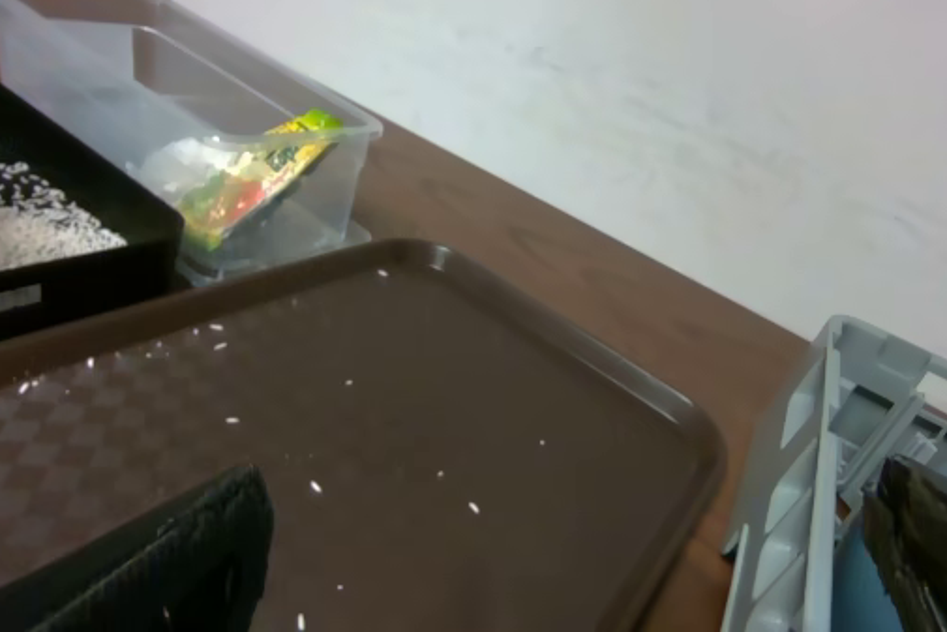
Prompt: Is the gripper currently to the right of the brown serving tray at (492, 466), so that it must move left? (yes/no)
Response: Yes

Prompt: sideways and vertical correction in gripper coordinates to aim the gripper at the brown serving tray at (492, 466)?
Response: 0.037 m left and 0.150 m down

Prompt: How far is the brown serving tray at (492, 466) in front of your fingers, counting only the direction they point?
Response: 0.187 m

